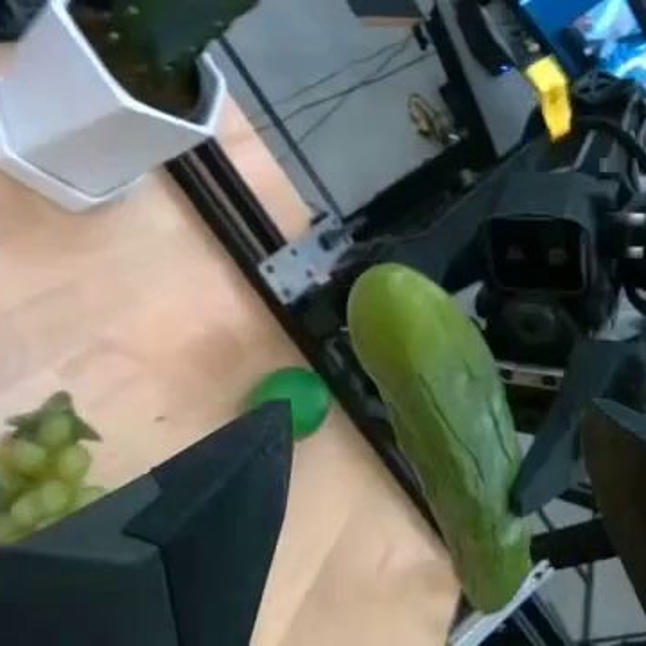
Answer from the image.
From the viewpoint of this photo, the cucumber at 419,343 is eighteen centimetres away.
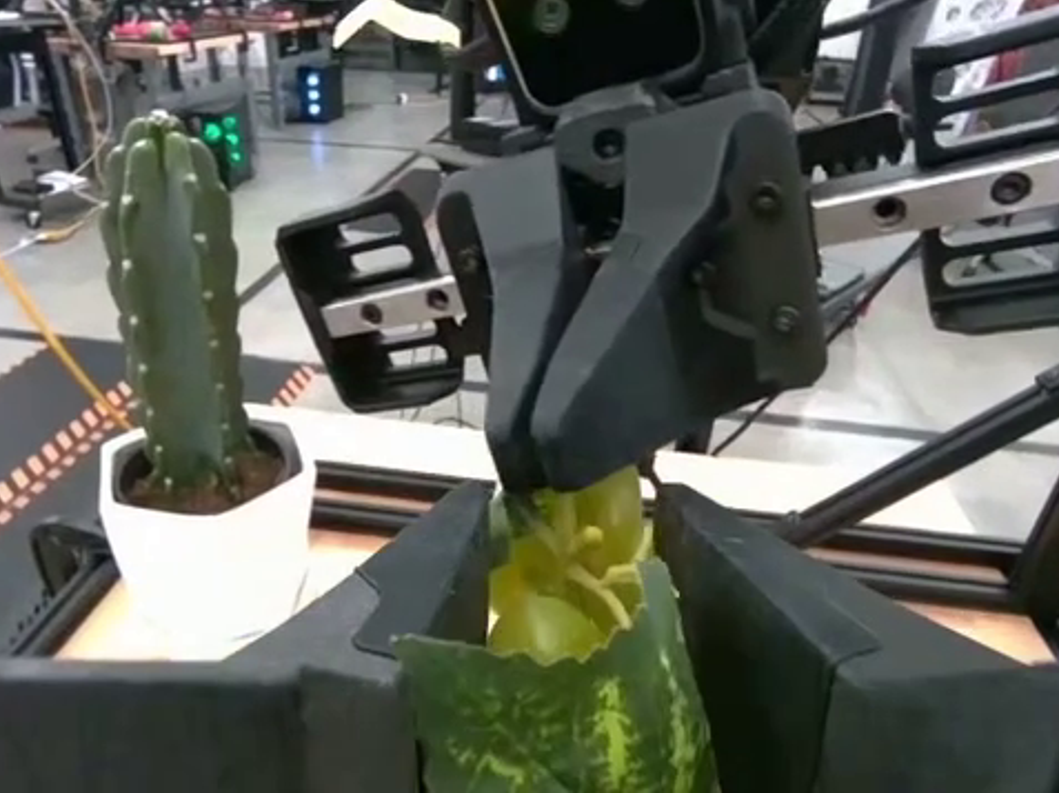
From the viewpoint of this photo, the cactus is thirty-six centimetres away.
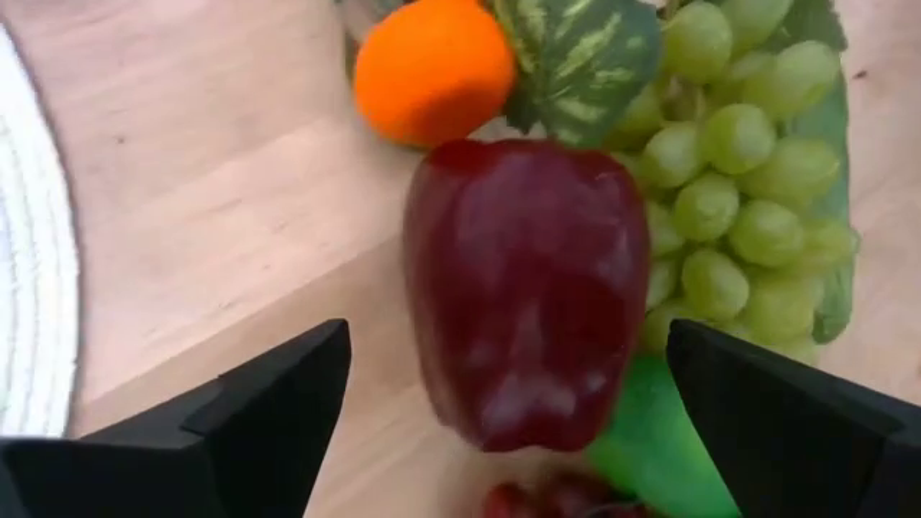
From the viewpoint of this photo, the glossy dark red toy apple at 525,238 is ten centimetres away.
